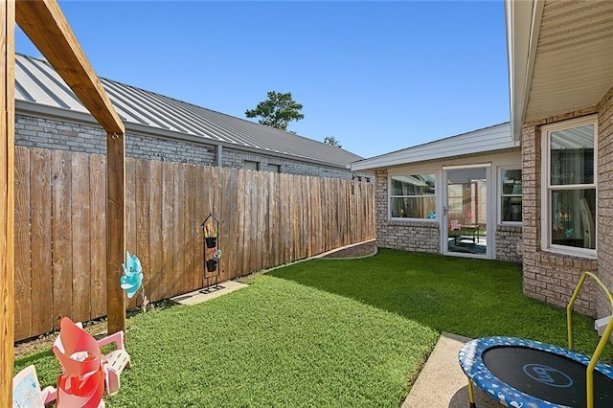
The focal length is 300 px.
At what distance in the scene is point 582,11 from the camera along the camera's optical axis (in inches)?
80.9

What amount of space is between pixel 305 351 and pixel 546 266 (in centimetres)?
403

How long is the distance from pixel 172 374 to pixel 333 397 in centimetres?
147

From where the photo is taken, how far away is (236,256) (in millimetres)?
6160

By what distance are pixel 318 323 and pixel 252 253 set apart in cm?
304

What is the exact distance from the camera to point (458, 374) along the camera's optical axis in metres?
2.76

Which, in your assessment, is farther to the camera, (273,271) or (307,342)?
(273,271)

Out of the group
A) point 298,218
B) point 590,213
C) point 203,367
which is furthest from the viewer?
point 298,218

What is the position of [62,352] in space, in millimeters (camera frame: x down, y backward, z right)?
(988, -2021, -1618)

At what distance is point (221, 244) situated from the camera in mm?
5852

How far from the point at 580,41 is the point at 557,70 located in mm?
581

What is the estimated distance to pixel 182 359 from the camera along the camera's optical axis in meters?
3.02

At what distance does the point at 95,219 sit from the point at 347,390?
3666 mm

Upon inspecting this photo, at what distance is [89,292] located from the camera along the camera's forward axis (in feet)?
12.9

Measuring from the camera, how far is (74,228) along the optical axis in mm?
3773

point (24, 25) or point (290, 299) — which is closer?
point (24, 25)

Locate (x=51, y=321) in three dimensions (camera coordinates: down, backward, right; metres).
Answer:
(1.39, -3.60, -3.02)

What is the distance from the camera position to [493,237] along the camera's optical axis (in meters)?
7.78

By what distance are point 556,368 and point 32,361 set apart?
4663 mm

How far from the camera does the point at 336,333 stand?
3.53 meters

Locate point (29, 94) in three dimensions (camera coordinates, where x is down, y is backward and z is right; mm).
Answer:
(-1892, -5254, -4783)

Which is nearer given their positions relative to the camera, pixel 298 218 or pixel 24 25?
pixel 24 25

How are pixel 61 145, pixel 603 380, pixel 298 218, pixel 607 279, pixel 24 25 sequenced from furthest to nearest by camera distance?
pixel 298 218
pixel 61 145
pixel 607 279
pixel 603 380
pixel 24 25
